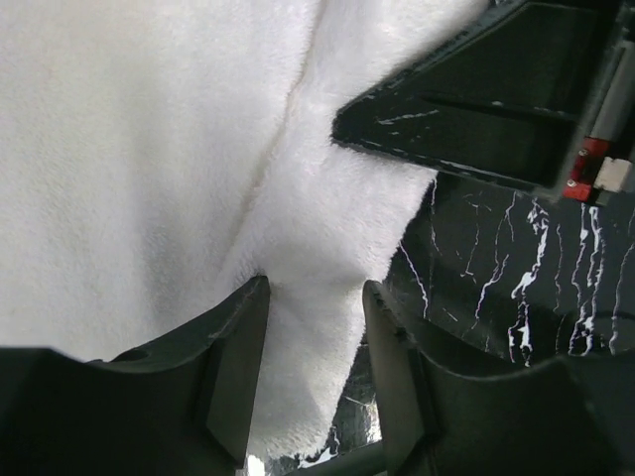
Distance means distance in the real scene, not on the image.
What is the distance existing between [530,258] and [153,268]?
21.9cm

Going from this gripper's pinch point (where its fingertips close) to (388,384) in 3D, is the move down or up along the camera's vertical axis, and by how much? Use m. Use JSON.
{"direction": "down", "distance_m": 0.018}

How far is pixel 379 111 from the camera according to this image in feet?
0.461

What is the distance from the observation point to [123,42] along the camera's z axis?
0.141 m

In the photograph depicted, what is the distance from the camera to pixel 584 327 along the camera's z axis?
27.9 centimetres

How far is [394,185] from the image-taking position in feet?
0.524

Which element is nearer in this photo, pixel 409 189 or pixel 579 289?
pixel 409 189

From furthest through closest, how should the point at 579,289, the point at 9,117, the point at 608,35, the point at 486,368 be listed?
the point at 579,289 > the point at 9,117 > the point at 608,35 > the point at 486,368

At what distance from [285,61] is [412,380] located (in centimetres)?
13.3

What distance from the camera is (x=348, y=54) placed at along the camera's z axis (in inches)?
5.68

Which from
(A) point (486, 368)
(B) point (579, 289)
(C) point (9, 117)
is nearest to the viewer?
(A) point (486, 368)

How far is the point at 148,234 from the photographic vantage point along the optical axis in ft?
0.511

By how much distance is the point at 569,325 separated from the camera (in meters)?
0.271

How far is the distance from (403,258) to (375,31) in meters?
0.111

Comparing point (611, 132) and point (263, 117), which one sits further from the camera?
point (263, 117)

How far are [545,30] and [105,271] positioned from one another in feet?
0.571

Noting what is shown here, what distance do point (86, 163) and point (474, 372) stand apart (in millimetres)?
147

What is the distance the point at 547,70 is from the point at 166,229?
146 mm

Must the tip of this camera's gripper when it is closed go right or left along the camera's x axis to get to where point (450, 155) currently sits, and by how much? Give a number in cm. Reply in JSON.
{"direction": "right", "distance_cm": 4.7}

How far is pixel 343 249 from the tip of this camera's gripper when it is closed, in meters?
0.024

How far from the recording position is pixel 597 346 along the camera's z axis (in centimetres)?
28.9

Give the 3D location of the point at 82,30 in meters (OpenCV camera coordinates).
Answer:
(-0.084, -0.075, 0.136)

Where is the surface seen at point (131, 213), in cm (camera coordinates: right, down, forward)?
(-7.4, -1.1, 15.2)

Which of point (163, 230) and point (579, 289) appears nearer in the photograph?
point (163, 230)

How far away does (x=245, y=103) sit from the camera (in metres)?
0.158

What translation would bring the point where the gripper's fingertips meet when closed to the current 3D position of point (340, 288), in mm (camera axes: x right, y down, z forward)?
(11, 1, 17)

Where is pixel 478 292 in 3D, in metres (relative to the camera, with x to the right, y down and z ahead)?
(0.096, 0.030, 0.231)
